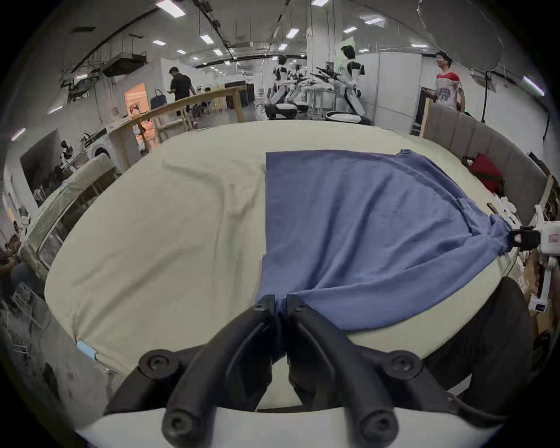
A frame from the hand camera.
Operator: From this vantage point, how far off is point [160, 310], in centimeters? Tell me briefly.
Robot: The camera sees point [160, 310] at a depth of 14.6 cm.
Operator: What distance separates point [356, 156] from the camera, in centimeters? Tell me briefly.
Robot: In camera coordinates, point [356, 156] has a depth of 39.1 cm.
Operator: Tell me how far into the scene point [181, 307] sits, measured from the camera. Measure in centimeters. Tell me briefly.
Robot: Point [181, 307] sits 15.2 cm from the camera.
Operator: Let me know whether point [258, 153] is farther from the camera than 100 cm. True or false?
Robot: false
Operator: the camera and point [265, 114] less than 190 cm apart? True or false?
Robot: false
